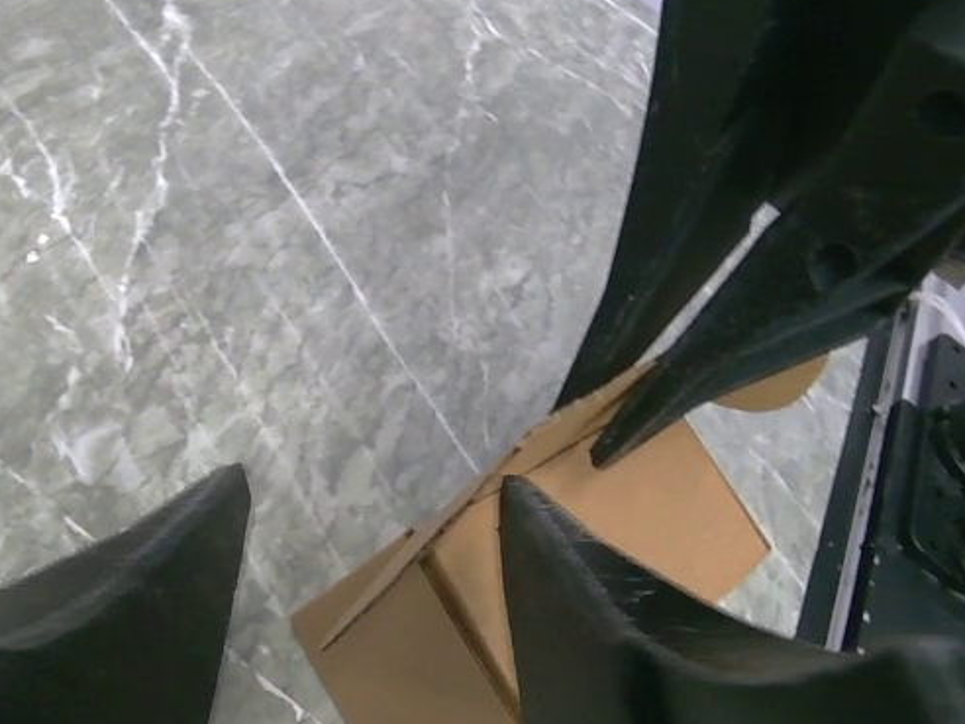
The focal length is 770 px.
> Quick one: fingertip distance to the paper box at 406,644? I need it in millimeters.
72 mm
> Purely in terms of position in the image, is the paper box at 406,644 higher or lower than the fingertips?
lower
